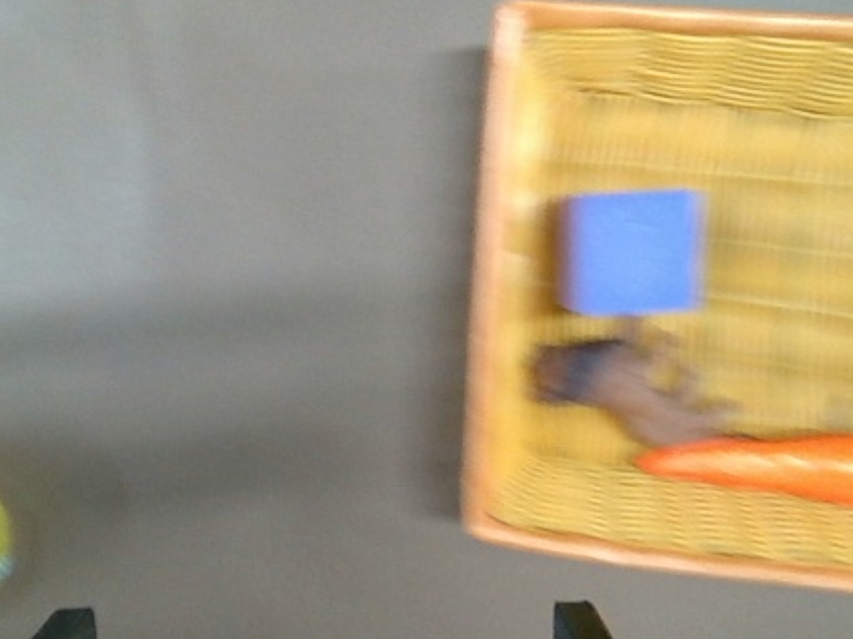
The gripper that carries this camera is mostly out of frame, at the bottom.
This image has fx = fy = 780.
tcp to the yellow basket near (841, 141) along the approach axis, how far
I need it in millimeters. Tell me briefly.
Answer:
That'd be 284 mm.
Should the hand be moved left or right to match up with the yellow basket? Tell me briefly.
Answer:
Easy: right.
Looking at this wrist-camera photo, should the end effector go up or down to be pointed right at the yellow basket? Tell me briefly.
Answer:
Up, in the camera frame.
